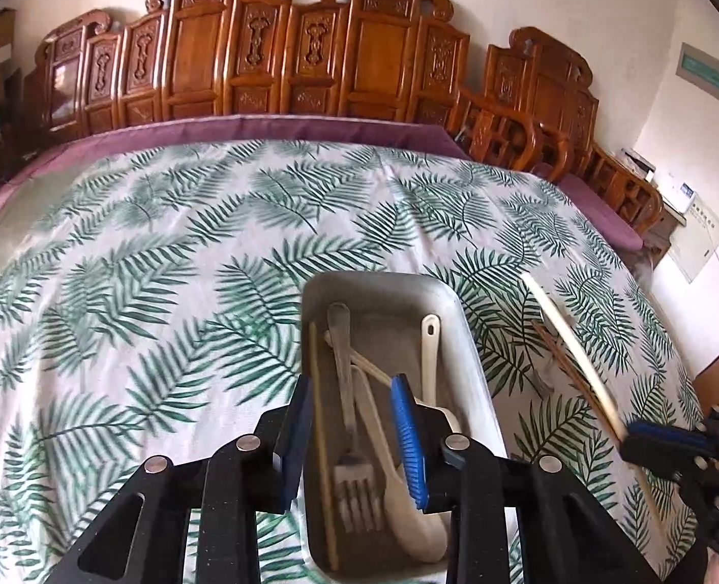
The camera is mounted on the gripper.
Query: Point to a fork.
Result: <352, 448>
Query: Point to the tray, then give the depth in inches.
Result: <461, 327>, 9 in
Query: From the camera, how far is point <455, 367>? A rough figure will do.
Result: 9 in
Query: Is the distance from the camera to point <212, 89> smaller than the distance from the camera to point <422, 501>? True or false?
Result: false
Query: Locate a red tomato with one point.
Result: not in this picture
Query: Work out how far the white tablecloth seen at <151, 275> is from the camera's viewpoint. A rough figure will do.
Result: 11 in
